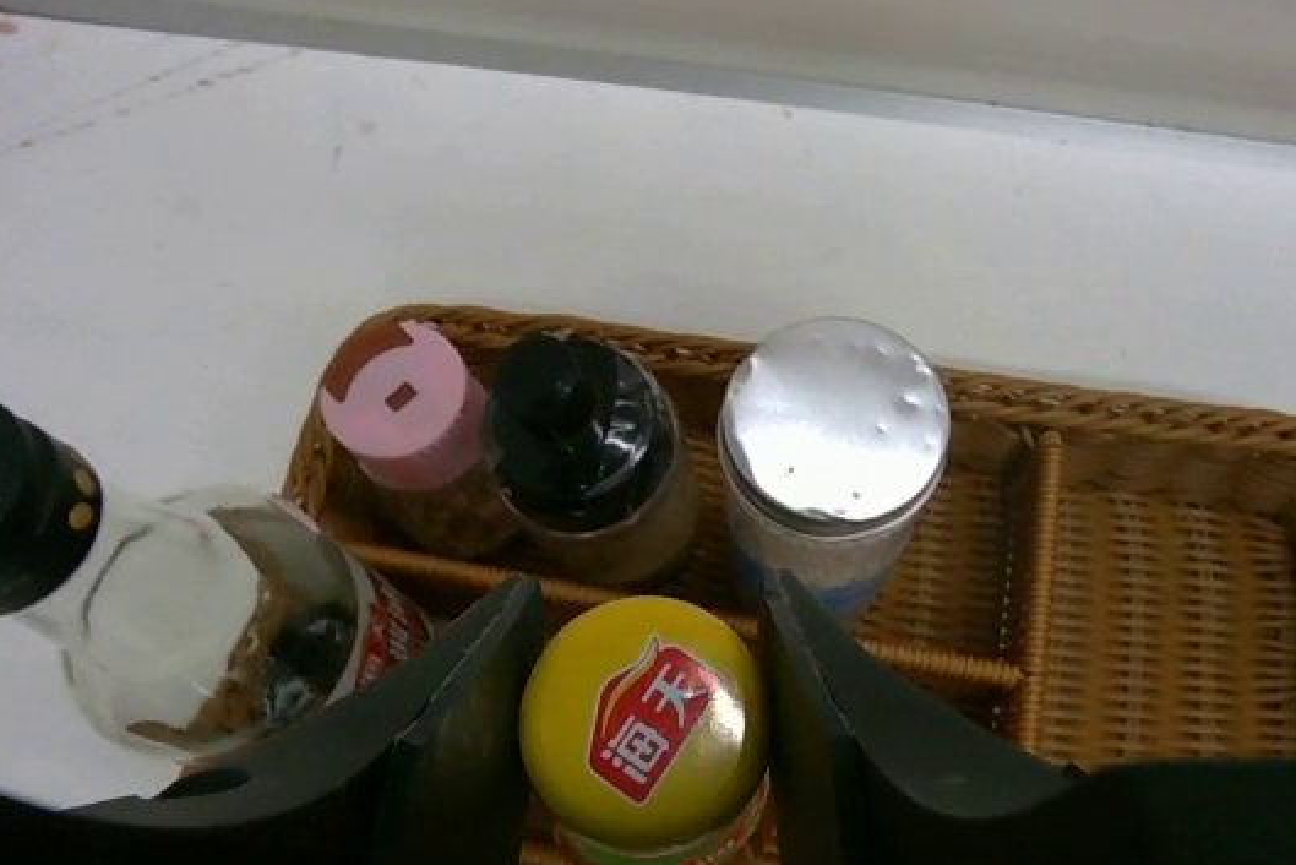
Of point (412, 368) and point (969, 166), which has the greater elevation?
point (412, 368)
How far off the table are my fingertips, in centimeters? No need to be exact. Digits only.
23
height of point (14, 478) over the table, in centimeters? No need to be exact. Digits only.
25
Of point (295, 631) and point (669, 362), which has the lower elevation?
point (669, 362)
